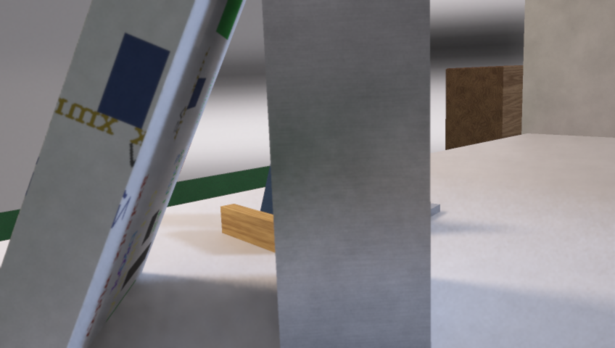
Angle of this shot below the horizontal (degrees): 10
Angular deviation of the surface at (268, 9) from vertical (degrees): 0
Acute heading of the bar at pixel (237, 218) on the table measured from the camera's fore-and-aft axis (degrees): 38
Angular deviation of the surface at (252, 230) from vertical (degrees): 0
